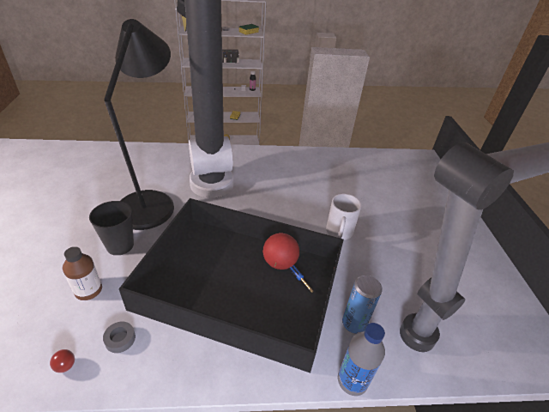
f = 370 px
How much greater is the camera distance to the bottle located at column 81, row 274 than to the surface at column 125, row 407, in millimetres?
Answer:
102 millimetres
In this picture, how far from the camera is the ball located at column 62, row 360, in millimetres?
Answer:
659 millimetres
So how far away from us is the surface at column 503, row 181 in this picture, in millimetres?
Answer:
413 millimetres
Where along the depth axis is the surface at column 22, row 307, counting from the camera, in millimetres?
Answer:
773 millimetres
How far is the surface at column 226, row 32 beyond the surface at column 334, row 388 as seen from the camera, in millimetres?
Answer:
1664 millimetres
